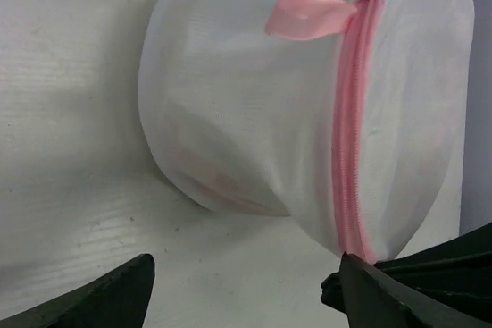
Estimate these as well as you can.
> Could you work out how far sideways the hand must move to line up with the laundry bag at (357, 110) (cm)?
Right 4.1 cm.
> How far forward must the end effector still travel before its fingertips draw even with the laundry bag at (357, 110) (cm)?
~3.1 cm.
